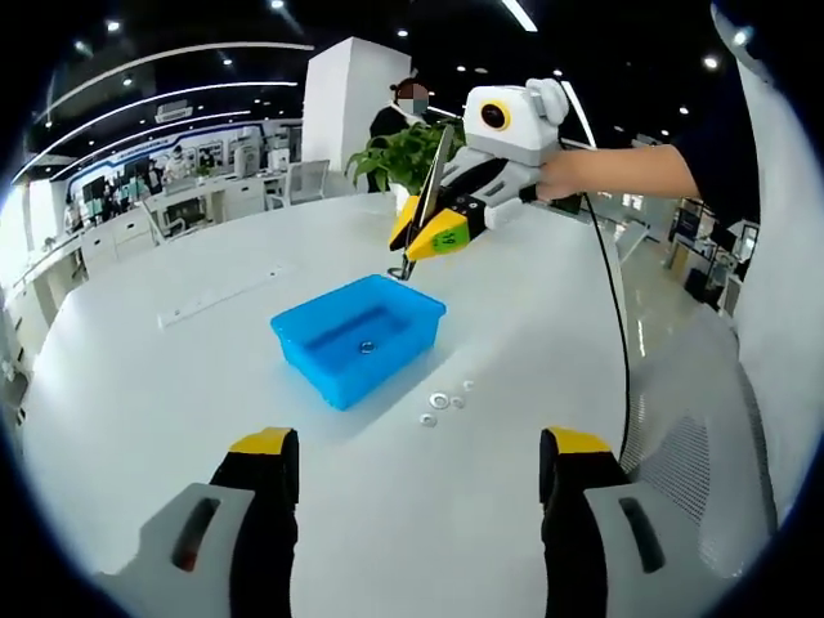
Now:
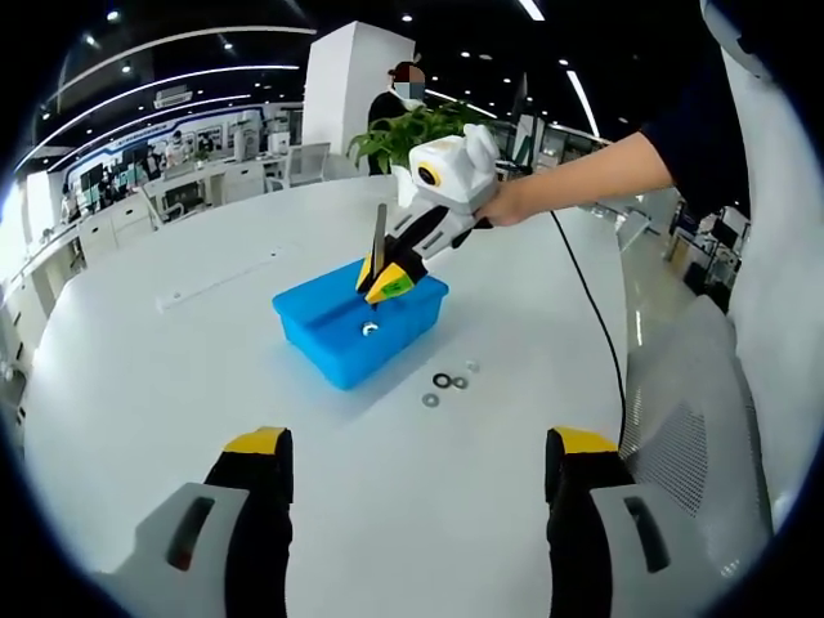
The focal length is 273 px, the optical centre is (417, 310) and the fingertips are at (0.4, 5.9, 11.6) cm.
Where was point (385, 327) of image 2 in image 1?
[383, 347]
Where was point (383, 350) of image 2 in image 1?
[380, 370]
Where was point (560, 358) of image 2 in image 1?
[562, 372]
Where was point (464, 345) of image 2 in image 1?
[462, 364]
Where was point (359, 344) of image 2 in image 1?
[357, 363]
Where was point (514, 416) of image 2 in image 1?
[513, 432]
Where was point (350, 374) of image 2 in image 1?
[348, 394]
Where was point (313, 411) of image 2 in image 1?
[312, 428]
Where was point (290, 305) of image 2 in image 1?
[288, 326]
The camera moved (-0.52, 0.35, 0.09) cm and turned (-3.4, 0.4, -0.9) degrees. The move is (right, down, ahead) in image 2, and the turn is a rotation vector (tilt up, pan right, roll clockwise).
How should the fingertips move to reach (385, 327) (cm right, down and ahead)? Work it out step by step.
Match in image 1: (383, 347)
Lens distortion: small
With the camera's turn undone = (383, 347) rotated by (3.4, -0.4, 0.9) degrees = (381, 330)
Disparity in x = 381 - 385 = -4 px, too small to triangulate
Estimated depth ≈ 24.8 cm
Right of the camera = (x - centre x) * depth / focal length = (385 - 417) * 24.8 / 273 = -2.9 cm
Down from the camera = (y - centre y) * depth / focal length = (327 - 310) * 24.8 / 273 = 1.5 cm
From the fingertips = (right, down, depth) - fingertips = (-2.9, 1.5, 24.8) - (0.4, 5.9, 11.6) = (-3.3, -4.4, 13.2) cm
Between the fingers? no
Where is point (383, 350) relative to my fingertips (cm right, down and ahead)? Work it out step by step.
Match in image 1: (380, 370)
Lens distortion: small
With the camera's turn undone = (380, 370) rotated by (3.4, -0.4, 0.9) degrees = (378, 353)
Disparity in x = 378 - 383 = -5 px, too small to triangulate
Estimated depth ≈ 26.3 cm
Right of the camera = (x - centre x) * depth / focal length = (383 - 417) * 26.3 / 273 = -3.3 cm
Down from the camera = (y - centre y) * depth / focal length = (350 - 310) * 26.3 / 273 = 3.9 cm
From the fingertips = (right, down, depth) - fingertips = (-3.3, 3.9, 26.3) - (0.4, 5.9, 11.6) = (-3.7, -2.0, 14.7) cm
Between the fingers? no
